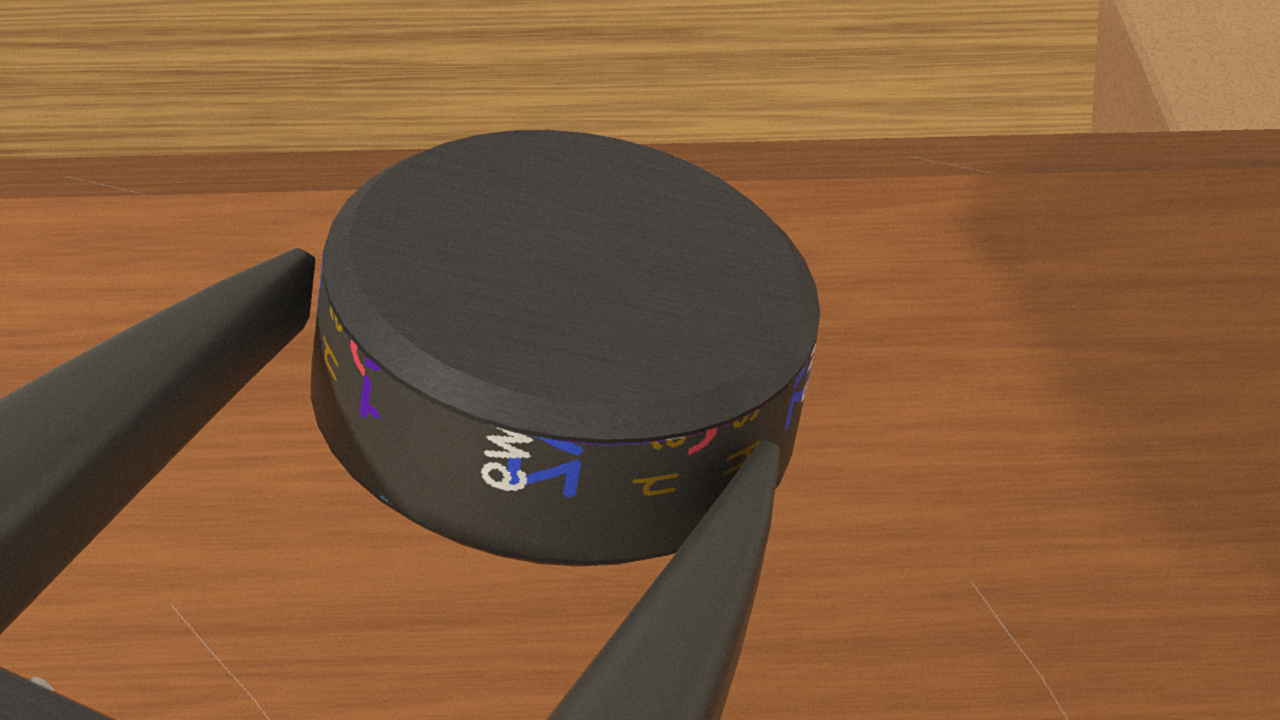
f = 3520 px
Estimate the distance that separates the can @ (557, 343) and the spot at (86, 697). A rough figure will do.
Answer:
0.26m
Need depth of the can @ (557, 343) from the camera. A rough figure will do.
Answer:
0.58m
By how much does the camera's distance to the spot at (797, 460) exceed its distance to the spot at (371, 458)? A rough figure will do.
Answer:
0.20m
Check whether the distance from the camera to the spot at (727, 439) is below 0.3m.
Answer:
no
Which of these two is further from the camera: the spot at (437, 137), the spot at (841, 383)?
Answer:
the spot at (437, 137)
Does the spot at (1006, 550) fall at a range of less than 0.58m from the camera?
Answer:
no
